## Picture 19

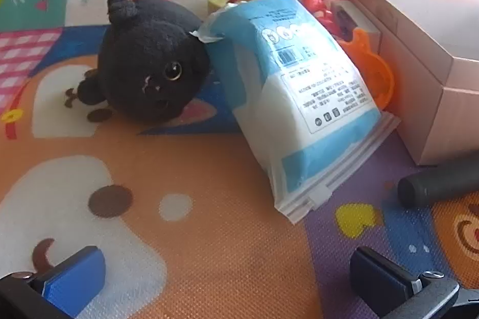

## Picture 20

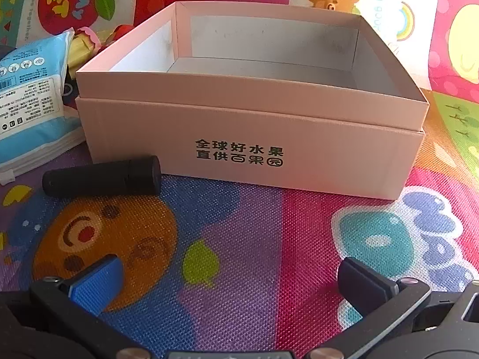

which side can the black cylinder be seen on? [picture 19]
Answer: right
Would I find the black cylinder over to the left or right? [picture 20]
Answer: left
